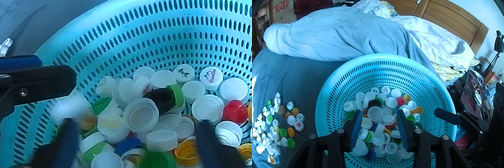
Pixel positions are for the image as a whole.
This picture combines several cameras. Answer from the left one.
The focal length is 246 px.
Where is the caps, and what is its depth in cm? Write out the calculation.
Position in the image: (160, 143)
Edges: (145, 141), (178, 141)
Span in the image = 178 - 145 = 33 px
True span ~ 3.4 cm
Distance from the camera = focal length * true span / span in the image = 246 * 3.4 / 33 = 25.3 cm
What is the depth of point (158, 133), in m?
0.249
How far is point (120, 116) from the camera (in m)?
0.285
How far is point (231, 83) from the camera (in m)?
0.296
